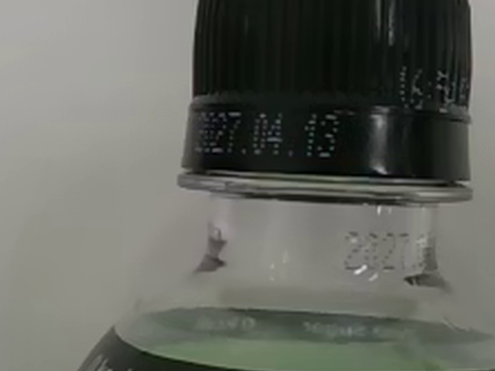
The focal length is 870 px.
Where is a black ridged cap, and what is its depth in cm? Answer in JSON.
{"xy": [275, 69], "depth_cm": 9.7}
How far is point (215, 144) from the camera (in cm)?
10.1
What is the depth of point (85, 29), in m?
0.147
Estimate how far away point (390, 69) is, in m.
0.096
